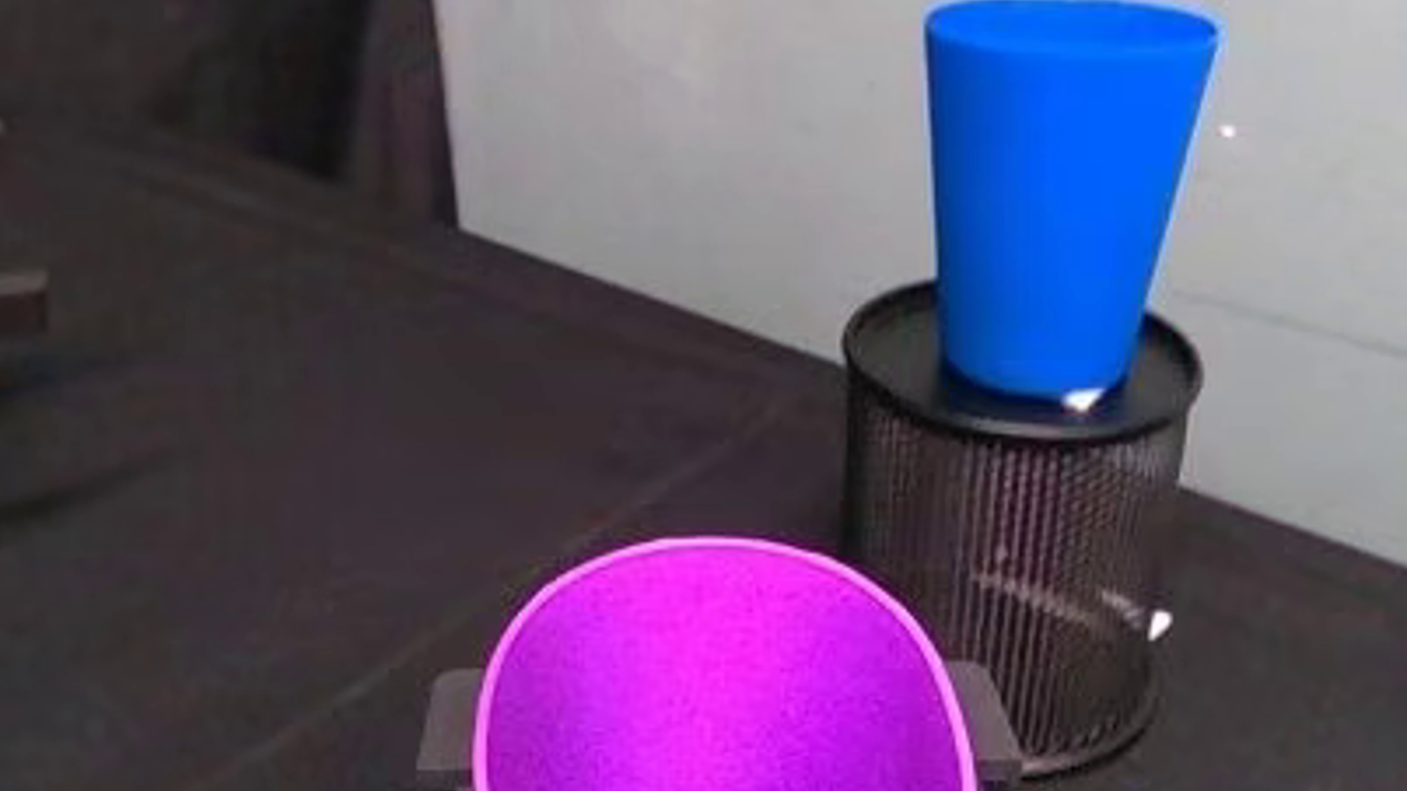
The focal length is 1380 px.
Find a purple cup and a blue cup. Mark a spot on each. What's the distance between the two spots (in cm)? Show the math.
Purple cup: pixel (726, 782), depth ~ 17.3 cm
Blue cup: pixel (1069, 99), depth ~ 28.2 cm
Difference across the image ~ 12.8 cm
Depth difference = 28.2 - 17.3 = 10.9 cm
Distance = sqrt(difference across the image**2 + depth difference**2) = sqrt(12.8**2 + 10.9**2) = 16.8 cm
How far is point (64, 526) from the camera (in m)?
0.445
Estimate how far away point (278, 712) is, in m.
0.362
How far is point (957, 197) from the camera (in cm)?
30.9
